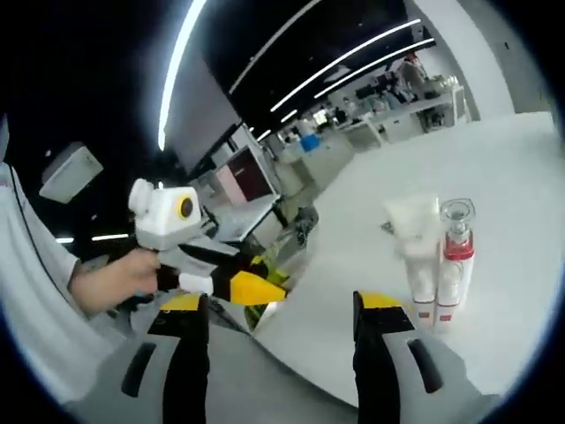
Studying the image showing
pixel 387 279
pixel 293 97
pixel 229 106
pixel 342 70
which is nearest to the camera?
pixel 387 279

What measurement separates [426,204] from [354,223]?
0.397 m

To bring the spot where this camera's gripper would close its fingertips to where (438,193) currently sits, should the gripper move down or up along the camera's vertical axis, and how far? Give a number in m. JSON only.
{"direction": "up", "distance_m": 0.109}

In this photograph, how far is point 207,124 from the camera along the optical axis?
24.42 inches

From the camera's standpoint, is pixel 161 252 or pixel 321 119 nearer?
pixel 161 252

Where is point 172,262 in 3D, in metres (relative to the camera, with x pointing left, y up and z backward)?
(0.108, -0.050, -0.163)

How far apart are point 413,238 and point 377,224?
0.312 meters

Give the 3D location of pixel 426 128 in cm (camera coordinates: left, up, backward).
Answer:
(-216.3, 124.3, -190.9)

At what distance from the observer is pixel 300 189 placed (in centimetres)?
380.5

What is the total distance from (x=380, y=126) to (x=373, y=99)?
6.406 ft

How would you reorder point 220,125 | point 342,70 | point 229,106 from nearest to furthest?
point 229,106, point 220,125, point 342,70

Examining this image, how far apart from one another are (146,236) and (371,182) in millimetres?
752

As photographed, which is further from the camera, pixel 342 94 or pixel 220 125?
pixel 342 94

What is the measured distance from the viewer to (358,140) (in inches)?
74.56

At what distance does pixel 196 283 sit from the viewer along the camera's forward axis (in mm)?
153

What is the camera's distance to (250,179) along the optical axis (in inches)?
31.09

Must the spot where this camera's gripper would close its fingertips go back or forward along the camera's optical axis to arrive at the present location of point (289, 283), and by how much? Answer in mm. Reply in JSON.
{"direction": "forward", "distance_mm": 37}

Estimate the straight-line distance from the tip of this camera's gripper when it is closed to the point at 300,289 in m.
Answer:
0.320

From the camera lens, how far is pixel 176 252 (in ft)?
0.583

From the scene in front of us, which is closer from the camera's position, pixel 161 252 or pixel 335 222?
pixel 161 252

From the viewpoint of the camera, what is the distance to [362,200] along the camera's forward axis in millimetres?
610

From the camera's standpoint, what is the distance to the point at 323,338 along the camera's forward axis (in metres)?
0.262

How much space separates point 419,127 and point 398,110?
1.692ft

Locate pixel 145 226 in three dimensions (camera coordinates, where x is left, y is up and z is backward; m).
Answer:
(0.145, -0.015, -0.165)

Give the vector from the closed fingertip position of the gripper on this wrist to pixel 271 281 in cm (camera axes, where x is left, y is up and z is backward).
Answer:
(1.9, -0.9, -4.1)

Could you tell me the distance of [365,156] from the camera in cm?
103.6

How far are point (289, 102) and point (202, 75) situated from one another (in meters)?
4.329
